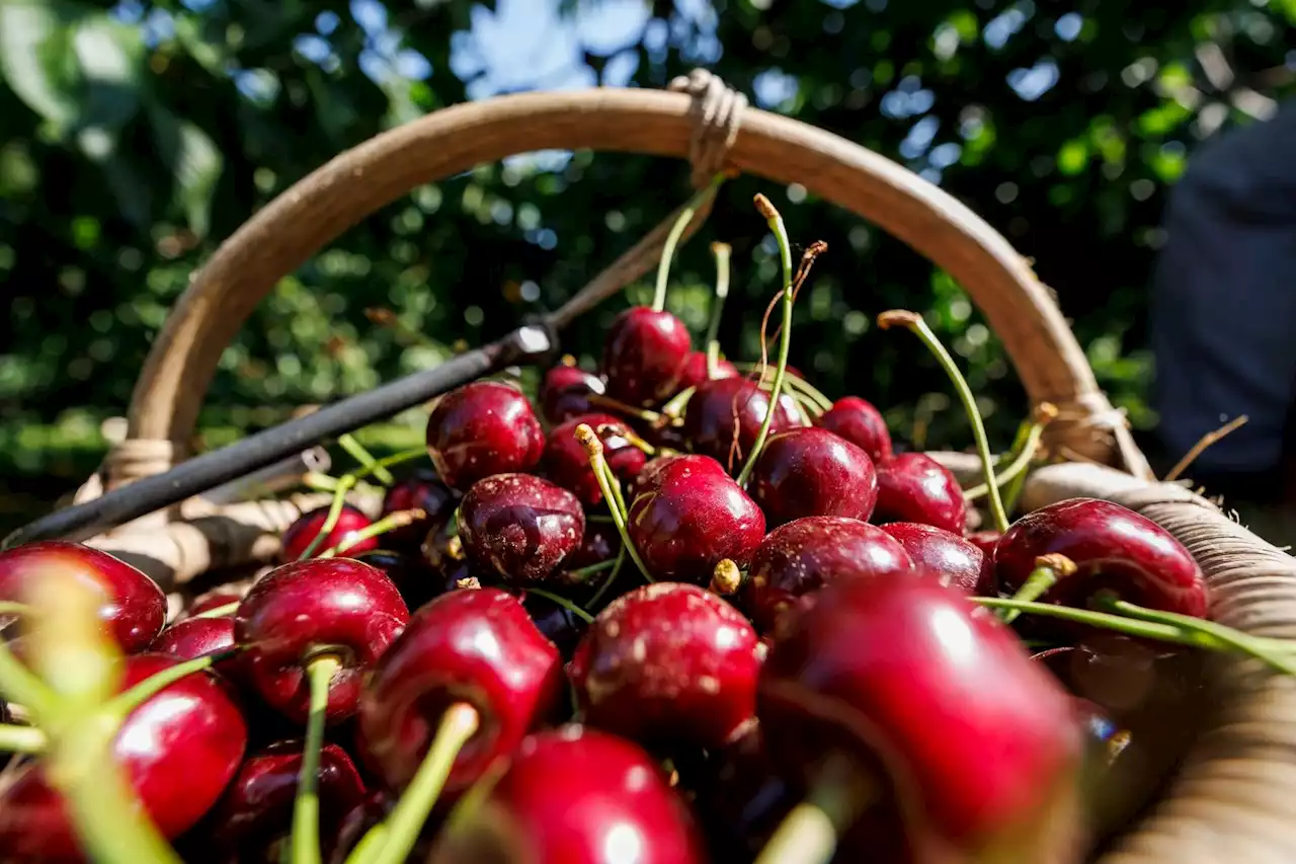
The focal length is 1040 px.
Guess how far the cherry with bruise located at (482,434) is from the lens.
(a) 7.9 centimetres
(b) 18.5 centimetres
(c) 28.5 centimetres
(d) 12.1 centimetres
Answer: b
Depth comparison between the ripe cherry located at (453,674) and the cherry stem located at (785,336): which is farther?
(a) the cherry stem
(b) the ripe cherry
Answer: a
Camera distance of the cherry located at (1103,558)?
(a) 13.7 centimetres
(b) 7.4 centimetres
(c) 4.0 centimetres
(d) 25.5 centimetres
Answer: a
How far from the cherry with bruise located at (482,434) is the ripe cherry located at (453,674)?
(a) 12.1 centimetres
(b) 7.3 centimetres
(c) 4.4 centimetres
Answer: b
